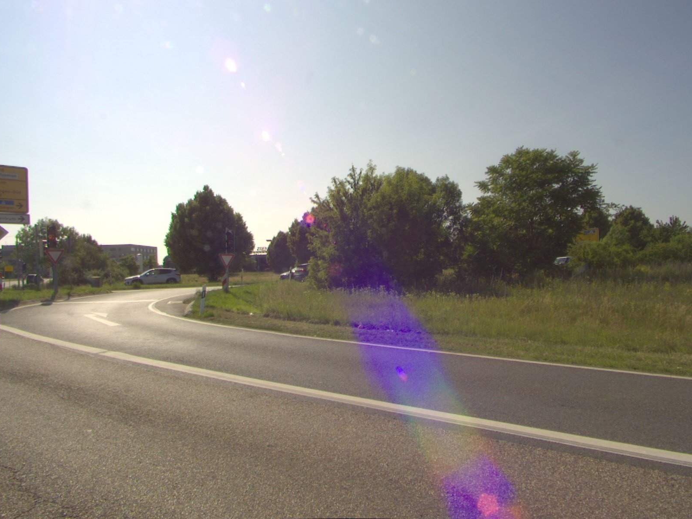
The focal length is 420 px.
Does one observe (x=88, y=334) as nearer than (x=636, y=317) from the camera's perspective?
Yes

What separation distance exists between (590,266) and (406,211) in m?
22.1

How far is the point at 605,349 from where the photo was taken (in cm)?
830

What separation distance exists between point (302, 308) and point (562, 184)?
26.2m

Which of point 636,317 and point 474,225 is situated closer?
point 636,317

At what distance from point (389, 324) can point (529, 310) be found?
426cm

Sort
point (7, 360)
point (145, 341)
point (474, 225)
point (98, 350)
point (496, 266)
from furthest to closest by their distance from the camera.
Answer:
1. point (474, 225)
2. point (496, 266)
3. point (145, 341)
4. point (98, 350)
5. point (7, 360)

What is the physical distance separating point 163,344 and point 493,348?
672 centimetres

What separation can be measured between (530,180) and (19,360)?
95.7ft

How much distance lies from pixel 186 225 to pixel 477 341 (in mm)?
42820

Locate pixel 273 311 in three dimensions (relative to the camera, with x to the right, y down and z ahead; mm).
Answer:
(-2381, 1642, 13973)

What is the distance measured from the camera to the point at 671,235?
174 ft

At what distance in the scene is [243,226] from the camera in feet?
163

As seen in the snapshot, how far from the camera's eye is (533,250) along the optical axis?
2821 cm

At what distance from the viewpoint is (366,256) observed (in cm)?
2352

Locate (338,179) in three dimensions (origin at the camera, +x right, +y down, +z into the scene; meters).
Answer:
(-0.42, -4.31, 23.92)

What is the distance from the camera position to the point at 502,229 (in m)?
28.5

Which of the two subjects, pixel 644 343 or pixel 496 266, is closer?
pixel 644 343

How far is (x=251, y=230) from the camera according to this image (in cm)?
4881

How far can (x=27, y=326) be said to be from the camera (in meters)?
11.4

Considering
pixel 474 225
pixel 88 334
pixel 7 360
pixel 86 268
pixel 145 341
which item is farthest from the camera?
pixel 86 268

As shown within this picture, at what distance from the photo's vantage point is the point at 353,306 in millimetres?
15978

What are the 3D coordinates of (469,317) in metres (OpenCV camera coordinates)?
(3.48, 1.58, 11.94)
